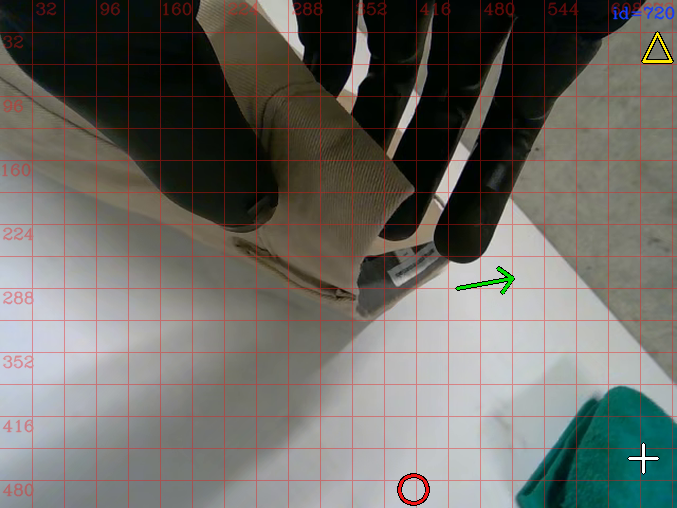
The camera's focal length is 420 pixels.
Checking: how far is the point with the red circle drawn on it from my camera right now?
approximately 26.4 centimeters
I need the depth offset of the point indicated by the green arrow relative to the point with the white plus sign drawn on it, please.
approximately 16.6 centimeters
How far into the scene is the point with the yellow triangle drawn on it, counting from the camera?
approximately 51.2 centimeters
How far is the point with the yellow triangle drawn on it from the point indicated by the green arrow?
approximately 34.0 centimeters
